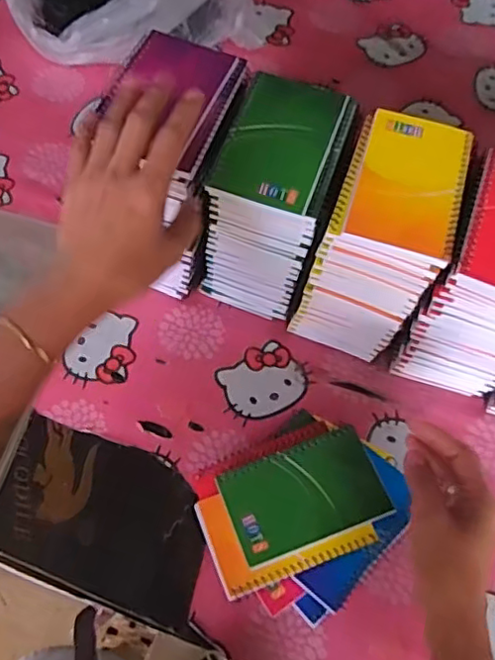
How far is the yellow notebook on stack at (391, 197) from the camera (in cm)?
47.3
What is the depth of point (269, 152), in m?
0.481
